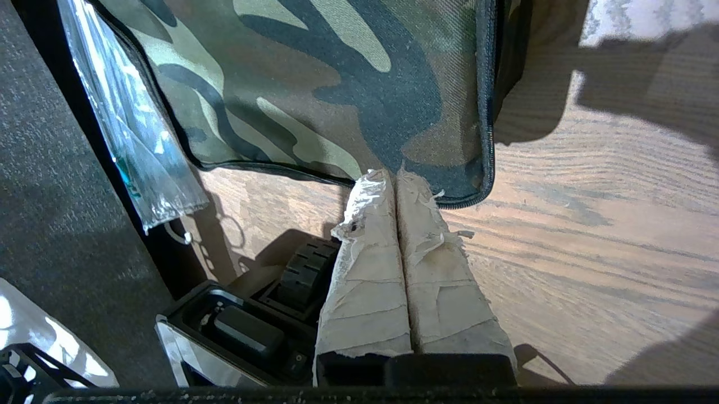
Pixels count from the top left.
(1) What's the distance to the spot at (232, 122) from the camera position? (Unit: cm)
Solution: 30.9
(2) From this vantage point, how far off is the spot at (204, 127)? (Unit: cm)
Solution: 32.8
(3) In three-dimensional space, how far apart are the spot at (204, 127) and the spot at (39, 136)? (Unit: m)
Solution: 0.449
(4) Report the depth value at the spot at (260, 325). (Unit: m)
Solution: 0.430
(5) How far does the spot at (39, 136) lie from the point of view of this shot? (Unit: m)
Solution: 0.574
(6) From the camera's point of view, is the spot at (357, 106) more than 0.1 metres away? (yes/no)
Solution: yes
